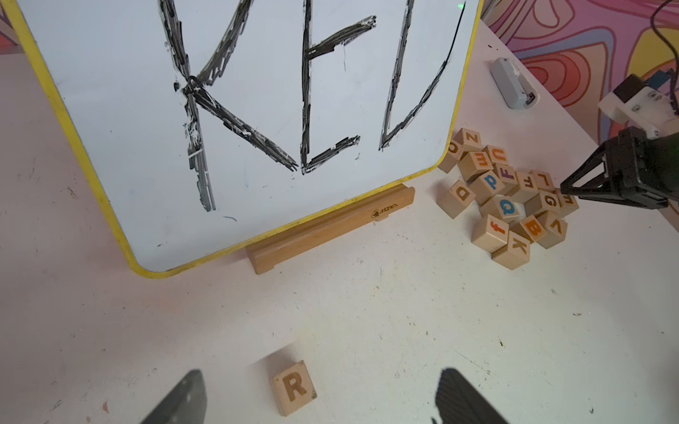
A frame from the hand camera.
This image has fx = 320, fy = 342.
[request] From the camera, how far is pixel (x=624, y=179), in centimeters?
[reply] About 38 centimeters from the camera.
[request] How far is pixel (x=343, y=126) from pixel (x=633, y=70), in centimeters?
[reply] 62 centimeters
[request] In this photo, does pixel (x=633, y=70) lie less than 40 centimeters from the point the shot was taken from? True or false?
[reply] False.
